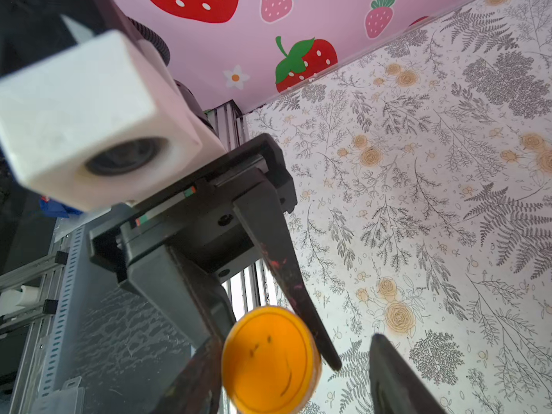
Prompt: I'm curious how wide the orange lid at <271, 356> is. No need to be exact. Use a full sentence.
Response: The physical width of the orange lid at <271, 356> comes out to 0.03 metres.

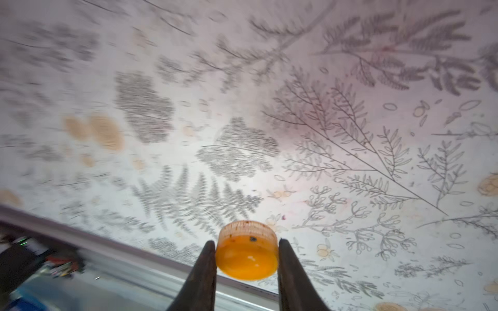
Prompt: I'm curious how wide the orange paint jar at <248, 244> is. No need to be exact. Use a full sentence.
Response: The physical width of the orange paint jar at <248, 244> comes out to 0.03 metres.

